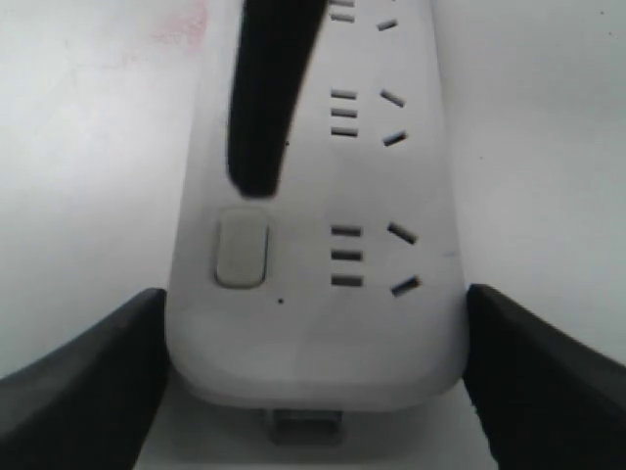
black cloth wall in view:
No
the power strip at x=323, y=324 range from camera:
101mm
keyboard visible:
No
